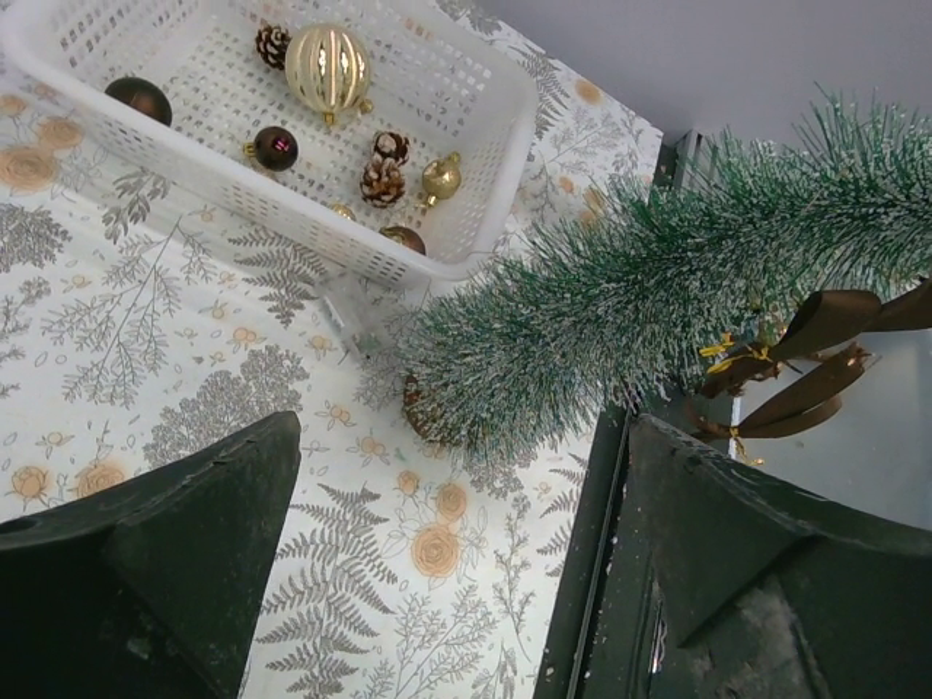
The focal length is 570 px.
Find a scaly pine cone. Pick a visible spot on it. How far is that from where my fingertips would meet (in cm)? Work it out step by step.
Where the fingertips would meet: at (460, 428), depth ≈ 14.9 cm
Scaly pine cone: at (383, 181), depth ≈ 50.7 cm
Ahead = object depth − fingertip depth = 50.7 − 14.9 = 35.8 cm
Right of the fingertips ≈ -7.3 cm
Down from the fingertips ≈ -17.4 cm
Distance = √(ahead² + right² + down²) = √(35.8² + (-7.3)² + (-17.4)²) = 40.5 cm
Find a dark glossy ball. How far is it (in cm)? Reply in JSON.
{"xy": [137, 93], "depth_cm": 43.1}
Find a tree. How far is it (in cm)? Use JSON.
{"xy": [571, 328], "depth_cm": 30.9}
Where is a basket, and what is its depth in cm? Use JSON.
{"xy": [444, 91], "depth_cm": 57.7}
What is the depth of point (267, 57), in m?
0.528
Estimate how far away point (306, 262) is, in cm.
49.1
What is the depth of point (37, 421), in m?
0.370
